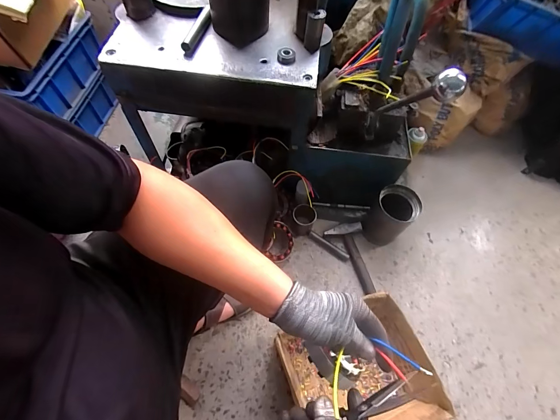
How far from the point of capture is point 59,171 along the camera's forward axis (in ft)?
0.837

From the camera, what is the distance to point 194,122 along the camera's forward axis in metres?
0.946

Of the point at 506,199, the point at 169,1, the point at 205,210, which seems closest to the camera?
the point at 205,210

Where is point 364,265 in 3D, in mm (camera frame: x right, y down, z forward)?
(254, 165, 865)

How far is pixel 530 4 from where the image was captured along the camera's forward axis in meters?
0.789

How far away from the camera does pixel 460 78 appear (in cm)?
27.3

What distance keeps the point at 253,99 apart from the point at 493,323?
891 mm

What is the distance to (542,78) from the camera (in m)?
1.044

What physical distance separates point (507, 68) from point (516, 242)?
0.574 metres

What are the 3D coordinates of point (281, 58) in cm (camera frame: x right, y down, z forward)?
(0.3, -32.8, 62.5)

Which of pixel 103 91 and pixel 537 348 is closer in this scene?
pixel 537 348

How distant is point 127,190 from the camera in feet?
1.049

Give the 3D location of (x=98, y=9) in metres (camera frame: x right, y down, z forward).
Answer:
(-0.749, -0.828, 1.193)

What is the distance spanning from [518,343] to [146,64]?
3.818 ft

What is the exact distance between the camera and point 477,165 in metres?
1.050

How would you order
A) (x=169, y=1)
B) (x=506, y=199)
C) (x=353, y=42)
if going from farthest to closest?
(x=506, y=199) > (x=353, y=42) > (x=169, y=1)

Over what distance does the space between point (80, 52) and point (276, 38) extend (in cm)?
67.6

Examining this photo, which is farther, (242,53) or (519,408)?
(519,408)

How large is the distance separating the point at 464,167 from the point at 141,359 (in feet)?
3.756

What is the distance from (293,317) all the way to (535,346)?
33.23 inches

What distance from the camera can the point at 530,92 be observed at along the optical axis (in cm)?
108.3

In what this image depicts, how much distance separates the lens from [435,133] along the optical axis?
102.6cm

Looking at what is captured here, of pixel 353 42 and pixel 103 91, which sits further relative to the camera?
pixel 103 91
